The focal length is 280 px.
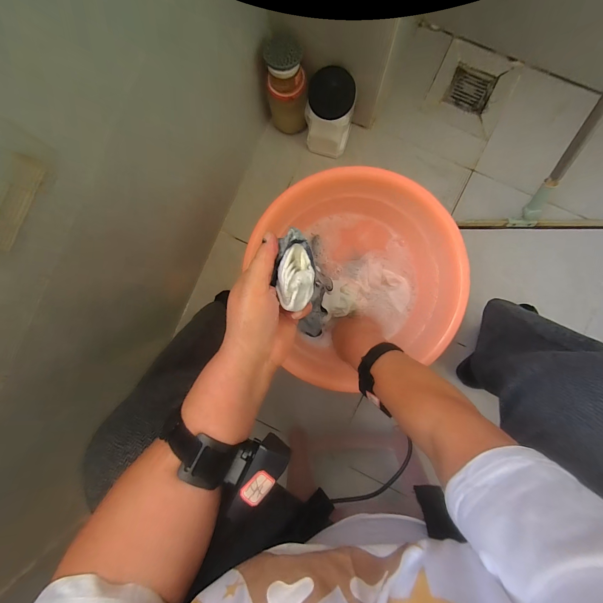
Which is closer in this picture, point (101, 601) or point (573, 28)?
point (101, 601)

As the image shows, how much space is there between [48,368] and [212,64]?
0.528 m

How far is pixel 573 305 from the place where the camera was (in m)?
0.677

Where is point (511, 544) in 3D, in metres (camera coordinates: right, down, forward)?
(0.119, 0.139, 0.162)

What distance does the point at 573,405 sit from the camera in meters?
0.285

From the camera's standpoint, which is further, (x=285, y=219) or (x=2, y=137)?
(x=285, y=219)

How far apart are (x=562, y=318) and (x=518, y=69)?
1.995 feet

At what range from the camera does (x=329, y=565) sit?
202 millimetres

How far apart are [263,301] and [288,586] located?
0.648 ft

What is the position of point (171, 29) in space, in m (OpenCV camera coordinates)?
(-0.169, -0.353, 0.370)

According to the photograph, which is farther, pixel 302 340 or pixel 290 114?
pixel 290 114

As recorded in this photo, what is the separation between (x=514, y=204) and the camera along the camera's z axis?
2.183 feet

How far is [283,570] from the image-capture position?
201mm

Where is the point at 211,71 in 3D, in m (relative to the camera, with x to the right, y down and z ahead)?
(-0.146, -0.371, 0.459)

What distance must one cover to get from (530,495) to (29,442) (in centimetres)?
62.4

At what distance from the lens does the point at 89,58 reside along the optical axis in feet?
0.961

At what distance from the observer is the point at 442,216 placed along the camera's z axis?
469mm

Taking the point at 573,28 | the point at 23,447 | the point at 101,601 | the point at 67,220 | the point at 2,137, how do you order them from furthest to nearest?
the point at 573,28
the point at 23,447
the point at 67,220
the point at 2,137
the point at 101,601

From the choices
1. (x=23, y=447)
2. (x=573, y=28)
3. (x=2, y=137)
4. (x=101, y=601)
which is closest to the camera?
(x=101, y=601)

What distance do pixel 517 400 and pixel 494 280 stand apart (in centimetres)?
44.3

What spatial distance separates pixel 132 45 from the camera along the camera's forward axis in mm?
330

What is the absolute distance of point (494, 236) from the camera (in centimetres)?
69.1

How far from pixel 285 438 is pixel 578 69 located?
42.36 inches
